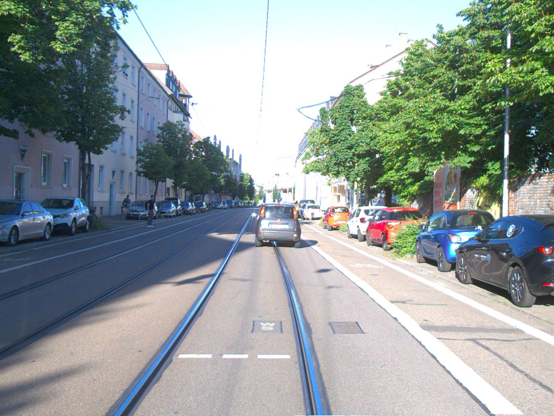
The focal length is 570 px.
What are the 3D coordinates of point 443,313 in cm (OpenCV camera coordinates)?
(244, 147, 829)

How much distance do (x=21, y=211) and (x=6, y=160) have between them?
8568 mm

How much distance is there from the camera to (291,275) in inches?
484

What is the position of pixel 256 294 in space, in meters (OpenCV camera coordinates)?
(-0.34, 1.39, 9.73)

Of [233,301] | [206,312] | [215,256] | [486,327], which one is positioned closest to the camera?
[486,327]

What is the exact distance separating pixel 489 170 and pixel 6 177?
2137cm

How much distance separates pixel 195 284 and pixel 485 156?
554 inches

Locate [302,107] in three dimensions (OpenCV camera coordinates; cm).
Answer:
(113, -428, 2578)

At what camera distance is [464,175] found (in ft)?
74.9

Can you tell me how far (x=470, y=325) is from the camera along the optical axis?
24.5ft

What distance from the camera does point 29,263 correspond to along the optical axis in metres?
13.9

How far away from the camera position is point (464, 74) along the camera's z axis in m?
22.4

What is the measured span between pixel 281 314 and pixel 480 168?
16165mm

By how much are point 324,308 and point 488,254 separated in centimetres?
398

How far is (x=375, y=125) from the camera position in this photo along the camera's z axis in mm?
33106

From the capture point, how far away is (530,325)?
7587 millimetres

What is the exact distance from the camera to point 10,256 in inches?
641

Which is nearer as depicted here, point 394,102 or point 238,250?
point 238,250

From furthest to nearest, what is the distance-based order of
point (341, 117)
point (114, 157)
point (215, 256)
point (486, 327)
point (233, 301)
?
point (114, 157) → point (341, 117) → point (215, 256) → point (233, 301) → point (486, 327)

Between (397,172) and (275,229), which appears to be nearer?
(275,229)

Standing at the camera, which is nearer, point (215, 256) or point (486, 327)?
point (486, 327)

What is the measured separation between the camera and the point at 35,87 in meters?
16.9

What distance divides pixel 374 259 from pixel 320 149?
24.8 metres
